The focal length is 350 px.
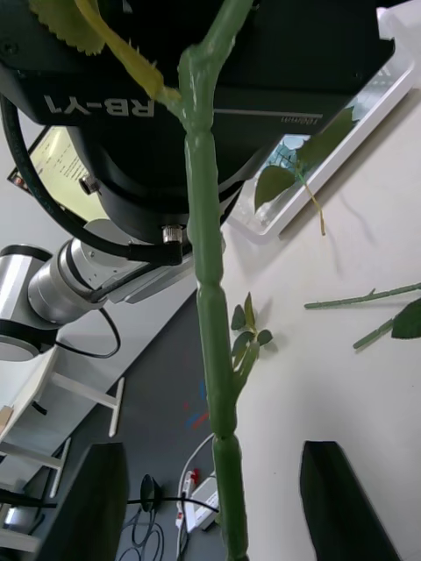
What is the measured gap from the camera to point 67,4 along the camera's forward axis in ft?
0.266

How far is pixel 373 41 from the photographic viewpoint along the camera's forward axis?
10.1 centimetres

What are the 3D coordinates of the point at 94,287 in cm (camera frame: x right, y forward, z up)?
(-11.1, 34.1, -0.5)

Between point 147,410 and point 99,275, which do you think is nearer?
point 99,275

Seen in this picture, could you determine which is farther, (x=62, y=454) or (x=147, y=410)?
(x=62, y=454)

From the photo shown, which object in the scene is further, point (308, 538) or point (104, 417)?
point (104, 417)

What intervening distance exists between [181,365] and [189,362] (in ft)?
0.385

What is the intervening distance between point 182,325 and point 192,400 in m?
0.775

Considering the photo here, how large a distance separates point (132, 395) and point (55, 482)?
1.376m

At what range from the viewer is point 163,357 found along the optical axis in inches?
108.57

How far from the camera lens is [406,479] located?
262 mm

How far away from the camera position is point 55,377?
2899 millimetres

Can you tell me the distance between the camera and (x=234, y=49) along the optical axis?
95mm

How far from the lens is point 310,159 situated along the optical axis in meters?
0.596

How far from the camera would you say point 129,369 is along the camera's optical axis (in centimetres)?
326.4

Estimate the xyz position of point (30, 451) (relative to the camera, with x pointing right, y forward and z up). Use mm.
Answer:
(-1828, 3550, -1773)

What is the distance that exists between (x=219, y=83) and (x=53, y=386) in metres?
3.616

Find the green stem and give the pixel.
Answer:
(206, 289)
